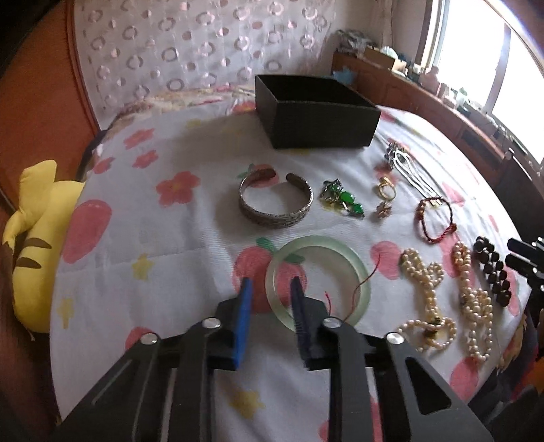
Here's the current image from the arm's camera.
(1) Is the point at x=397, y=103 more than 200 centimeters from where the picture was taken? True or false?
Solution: False
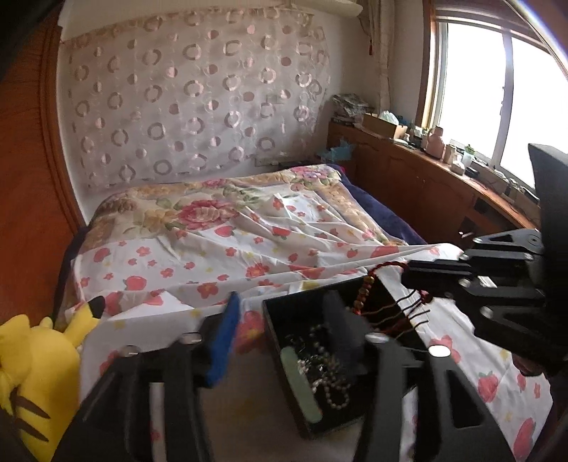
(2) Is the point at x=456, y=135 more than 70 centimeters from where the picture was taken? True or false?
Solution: True
